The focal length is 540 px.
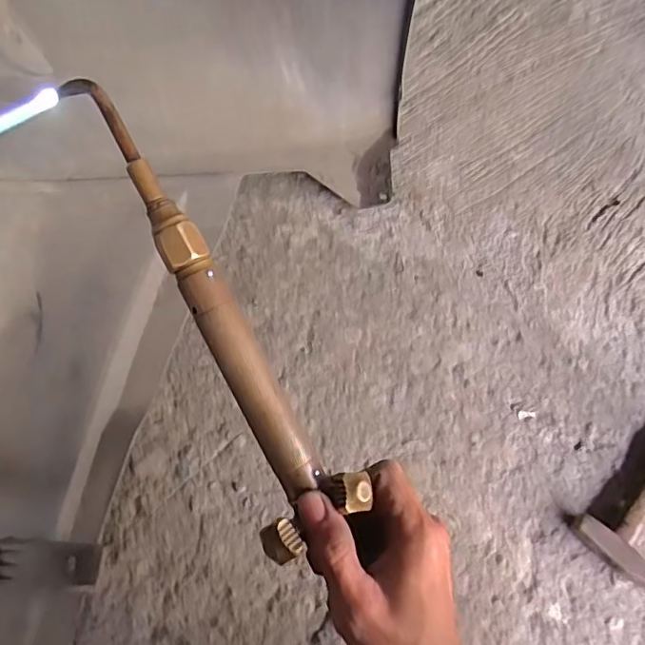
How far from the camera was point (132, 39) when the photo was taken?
0.572 metres

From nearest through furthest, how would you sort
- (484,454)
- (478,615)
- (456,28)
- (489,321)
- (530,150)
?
(478,615) < (484,454) < (489,321) < (530,150) < (456,28)

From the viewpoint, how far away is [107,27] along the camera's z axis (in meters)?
0.560

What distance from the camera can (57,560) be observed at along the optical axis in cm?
41.0

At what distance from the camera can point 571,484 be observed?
0.555 meters

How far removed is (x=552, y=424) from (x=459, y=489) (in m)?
0.130

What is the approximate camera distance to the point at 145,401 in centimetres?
56.6

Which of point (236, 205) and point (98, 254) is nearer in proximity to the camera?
point (98, 254)

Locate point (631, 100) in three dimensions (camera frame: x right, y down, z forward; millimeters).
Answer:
(448, -322, 780)

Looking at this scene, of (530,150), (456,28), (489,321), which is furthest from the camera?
(456,28)

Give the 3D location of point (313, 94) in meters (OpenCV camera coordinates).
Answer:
(-0.011, -0.270, 0.637)

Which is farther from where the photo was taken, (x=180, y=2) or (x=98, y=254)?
(x=98, y=254)

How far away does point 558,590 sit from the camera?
51.5 cm

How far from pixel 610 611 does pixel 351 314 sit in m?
0.387

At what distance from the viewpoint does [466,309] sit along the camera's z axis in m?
0.629

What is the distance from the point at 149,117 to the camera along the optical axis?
63.6 cm

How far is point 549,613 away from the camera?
50.7cm

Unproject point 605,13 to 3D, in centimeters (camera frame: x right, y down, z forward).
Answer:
(44.9, -49.0, 85.3)

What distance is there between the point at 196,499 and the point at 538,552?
0.341 m

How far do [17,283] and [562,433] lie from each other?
620 millimetres

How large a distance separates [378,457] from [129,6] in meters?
0.526

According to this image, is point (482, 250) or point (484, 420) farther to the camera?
point (482, 250)

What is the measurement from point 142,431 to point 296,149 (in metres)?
0.388
